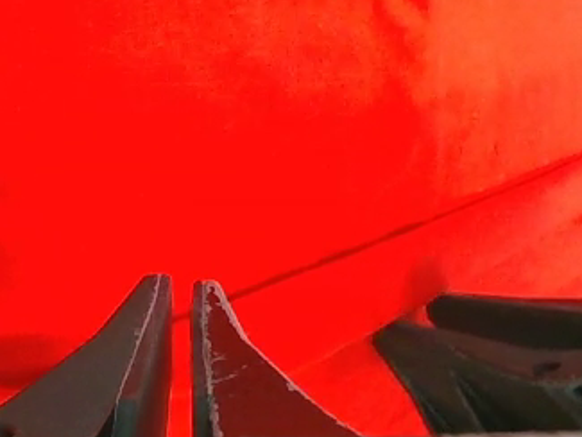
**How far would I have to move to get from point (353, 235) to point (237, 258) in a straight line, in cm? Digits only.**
5.7

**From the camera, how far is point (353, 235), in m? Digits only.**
0.274

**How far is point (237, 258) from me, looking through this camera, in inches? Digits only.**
9.3

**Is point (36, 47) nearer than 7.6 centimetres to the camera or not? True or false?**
False.

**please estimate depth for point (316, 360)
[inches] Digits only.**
10.4

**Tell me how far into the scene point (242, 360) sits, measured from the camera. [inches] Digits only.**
3.9

